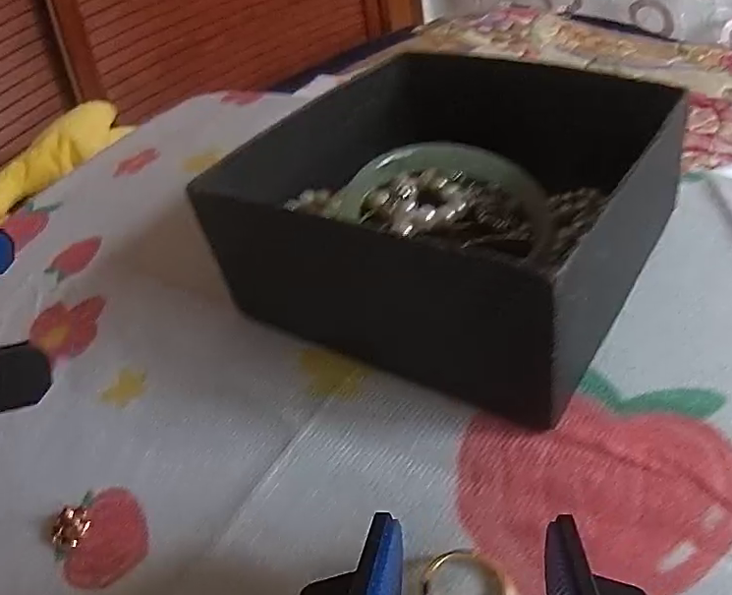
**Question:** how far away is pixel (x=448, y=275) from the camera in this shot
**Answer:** 14.0 cm

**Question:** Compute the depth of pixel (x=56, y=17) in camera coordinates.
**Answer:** 74.6 cm

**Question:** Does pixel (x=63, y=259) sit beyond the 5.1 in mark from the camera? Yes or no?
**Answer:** Yes

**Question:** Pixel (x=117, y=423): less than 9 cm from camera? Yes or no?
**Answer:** No

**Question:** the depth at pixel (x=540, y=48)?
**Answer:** 116.7 cm

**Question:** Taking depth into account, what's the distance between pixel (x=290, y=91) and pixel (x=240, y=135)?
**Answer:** 72.3 cm

